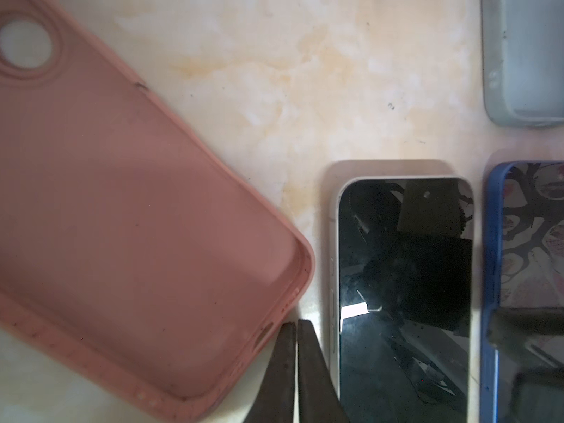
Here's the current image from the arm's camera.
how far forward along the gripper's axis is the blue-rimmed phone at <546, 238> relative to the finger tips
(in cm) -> approximately 4.7 centimetres
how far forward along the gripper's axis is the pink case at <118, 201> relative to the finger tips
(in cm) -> approximately 0.9 centimetres
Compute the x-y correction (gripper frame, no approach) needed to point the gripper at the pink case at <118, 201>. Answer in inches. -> left by 2.3 inches, up by 2.1 inches
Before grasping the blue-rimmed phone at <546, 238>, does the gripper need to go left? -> no
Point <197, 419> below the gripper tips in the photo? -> yes
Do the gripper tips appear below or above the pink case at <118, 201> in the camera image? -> below
